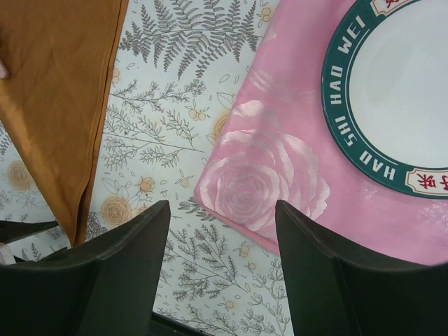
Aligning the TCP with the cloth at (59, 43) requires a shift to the left.
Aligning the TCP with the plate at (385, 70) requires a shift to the right.
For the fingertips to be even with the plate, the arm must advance 5.7 in.
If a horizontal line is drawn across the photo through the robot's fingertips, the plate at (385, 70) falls above it.
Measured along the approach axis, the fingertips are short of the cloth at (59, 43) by 9.5 in.
